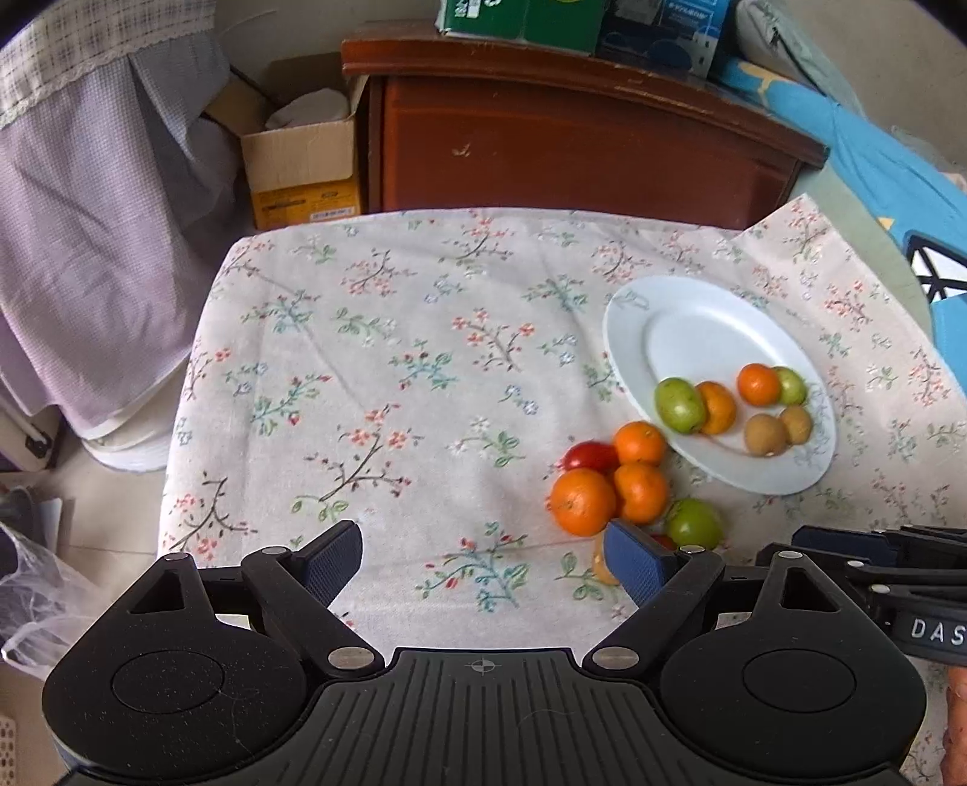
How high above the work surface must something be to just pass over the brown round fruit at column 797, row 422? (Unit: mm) 27
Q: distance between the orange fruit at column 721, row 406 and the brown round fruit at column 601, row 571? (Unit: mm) 126
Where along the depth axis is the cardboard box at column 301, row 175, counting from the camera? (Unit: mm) 410
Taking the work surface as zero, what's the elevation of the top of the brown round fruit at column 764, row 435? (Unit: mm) 28
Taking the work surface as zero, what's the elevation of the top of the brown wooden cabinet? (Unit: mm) 166
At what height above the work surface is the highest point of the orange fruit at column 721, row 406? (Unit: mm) 32
